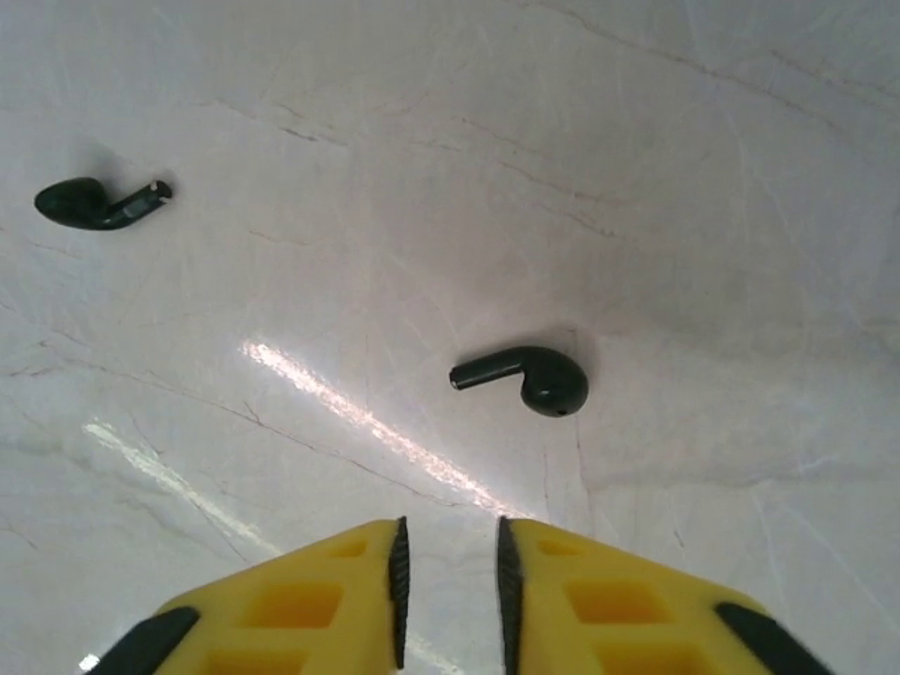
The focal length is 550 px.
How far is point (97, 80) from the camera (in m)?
0.142
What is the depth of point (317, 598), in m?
0.070
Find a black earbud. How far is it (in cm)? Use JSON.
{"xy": [554, 387], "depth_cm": 12.6}
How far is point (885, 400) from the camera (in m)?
0.118
